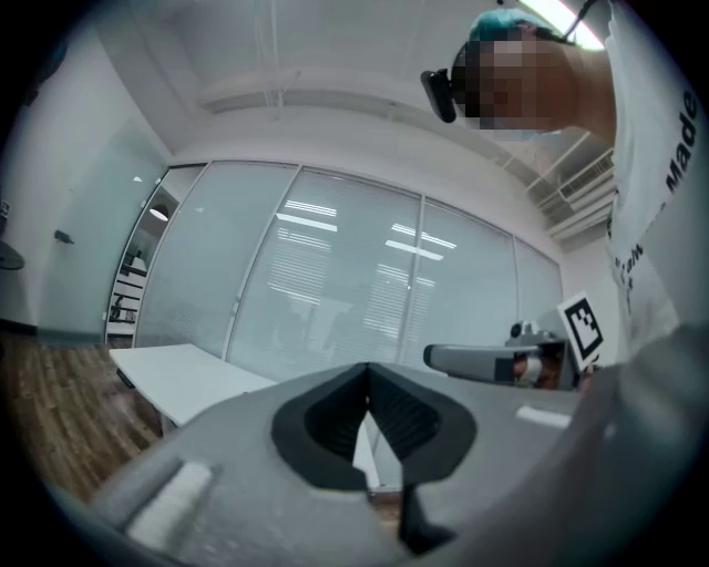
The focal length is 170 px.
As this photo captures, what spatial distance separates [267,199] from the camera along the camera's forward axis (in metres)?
1.265

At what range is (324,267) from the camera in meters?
1.180

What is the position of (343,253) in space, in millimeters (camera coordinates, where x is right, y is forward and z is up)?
(-106, 1224, 228)

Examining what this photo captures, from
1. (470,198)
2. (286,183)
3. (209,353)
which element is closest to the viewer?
(209,353)

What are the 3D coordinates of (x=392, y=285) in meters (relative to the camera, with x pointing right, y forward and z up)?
(0.252, 1.210, -0.011)

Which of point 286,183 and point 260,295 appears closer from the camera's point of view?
point 260,295

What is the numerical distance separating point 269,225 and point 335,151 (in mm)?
1057

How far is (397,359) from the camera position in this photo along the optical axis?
1.088 meters

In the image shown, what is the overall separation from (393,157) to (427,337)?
1.791 m

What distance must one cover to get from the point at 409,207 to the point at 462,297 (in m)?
0.913

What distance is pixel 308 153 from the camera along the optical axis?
1.423m

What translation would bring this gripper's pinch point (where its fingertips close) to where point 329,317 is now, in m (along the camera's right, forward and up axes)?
(-0.200, 0.990, -0.173)

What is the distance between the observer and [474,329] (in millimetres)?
1209

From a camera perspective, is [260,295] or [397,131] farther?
[397,131]

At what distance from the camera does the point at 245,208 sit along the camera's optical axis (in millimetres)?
1221

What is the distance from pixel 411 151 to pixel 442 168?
0.412 meters

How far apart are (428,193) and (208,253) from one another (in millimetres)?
2041

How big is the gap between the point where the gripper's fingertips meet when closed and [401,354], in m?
1.122

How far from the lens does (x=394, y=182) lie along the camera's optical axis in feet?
4.720

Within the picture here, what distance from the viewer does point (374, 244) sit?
1272mm

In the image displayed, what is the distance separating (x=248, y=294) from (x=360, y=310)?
803 mm

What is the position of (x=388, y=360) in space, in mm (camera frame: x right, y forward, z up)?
(205, 1078, -527)

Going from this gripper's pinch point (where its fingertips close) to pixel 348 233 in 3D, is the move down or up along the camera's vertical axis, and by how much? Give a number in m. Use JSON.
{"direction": "up", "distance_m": 0.449}

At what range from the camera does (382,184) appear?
1.429 metres

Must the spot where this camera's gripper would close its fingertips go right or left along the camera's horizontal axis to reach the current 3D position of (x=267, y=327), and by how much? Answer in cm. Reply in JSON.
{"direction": "left", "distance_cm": 62.0}

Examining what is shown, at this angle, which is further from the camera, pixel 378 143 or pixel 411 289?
pixel 378 143

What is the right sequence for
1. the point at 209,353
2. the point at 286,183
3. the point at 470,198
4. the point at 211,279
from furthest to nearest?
1. the point at 470,198
2. the point at 286,183
3. the point at 211,279
4. the point at 209,353
